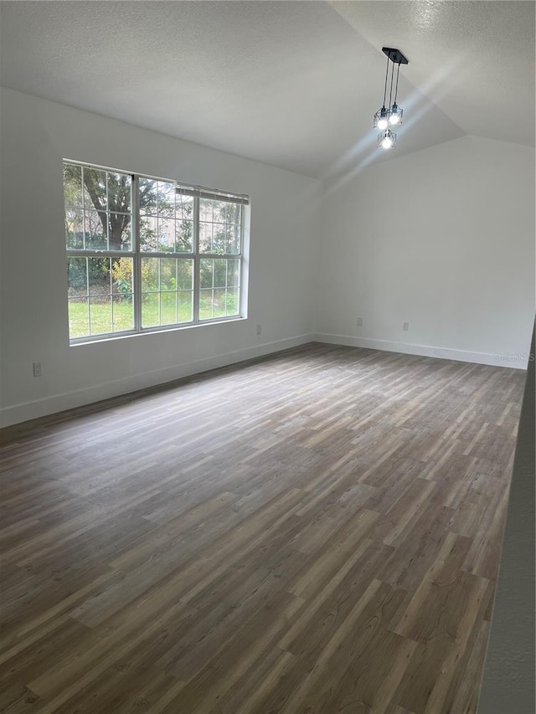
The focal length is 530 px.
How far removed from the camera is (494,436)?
13.6ft

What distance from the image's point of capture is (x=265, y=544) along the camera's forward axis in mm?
2549

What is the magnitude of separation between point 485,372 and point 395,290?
1707 millimetres

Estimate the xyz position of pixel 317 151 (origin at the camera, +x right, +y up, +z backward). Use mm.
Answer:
(594, 2456, -6305)

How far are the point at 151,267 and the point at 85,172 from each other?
1050 mm

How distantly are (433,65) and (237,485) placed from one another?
3.43 meters

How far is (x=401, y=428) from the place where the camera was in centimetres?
429

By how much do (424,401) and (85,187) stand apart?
11.8 feet

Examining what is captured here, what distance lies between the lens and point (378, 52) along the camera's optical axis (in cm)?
399

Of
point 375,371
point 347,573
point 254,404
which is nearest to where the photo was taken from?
point 347,573

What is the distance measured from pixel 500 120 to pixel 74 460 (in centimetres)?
508

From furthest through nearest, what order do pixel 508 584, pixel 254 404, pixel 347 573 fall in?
pixel 254 404
pixel 347 573
pixel 508 584

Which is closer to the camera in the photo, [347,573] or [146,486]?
[347,573]

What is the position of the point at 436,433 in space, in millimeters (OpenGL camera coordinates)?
(1339, -605, -4195)

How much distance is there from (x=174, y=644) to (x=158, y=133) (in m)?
4.29

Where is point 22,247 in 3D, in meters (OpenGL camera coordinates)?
(-1.79, 0.80, -3.85)

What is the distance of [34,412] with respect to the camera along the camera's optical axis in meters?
4.15

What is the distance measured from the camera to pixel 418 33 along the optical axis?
3420mm

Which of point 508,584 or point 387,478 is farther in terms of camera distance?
point 387,478

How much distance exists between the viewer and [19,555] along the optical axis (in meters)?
2.39

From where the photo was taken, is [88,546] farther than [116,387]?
No

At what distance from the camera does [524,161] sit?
6250mm

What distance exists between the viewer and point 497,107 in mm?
4828
